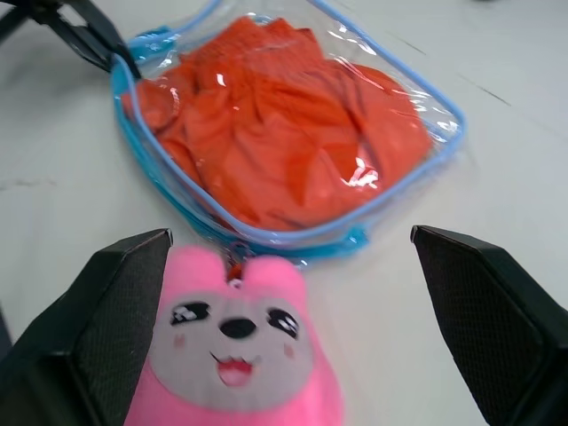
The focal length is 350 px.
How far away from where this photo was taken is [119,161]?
0.819ft

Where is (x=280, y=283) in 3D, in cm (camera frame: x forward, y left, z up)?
(17.1, -0.1, -3.4)

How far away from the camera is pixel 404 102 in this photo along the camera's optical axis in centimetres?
26.8

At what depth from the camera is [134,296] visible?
0.248 feet

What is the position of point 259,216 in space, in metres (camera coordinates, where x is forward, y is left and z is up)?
(0.203, 0.011, -0.003)

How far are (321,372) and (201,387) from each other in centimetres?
5.0

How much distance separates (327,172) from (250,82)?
98 mm

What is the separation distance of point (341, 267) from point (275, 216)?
49 mm

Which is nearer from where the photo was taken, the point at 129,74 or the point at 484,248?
the point at 484,248

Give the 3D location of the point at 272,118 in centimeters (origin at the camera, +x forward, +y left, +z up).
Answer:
(24.0, 0.4, 6.4)

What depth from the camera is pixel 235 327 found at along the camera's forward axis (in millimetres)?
141

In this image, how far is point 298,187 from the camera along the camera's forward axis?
0.696 feet

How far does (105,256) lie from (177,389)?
76mm

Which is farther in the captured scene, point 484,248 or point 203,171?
point 203,171

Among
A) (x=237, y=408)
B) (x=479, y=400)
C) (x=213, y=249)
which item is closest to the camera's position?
(x=479, y=400)

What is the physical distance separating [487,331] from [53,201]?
25.4 cm

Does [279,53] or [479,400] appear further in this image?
[279,53]

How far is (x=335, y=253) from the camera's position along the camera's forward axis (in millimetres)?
206

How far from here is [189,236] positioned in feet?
0.713

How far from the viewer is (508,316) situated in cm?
6.3

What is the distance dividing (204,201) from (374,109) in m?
0.141

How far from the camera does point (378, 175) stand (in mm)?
229

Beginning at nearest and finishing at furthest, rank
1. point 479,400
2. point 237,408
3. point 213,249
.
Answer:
point 479,400
point 237,408
point 213,249
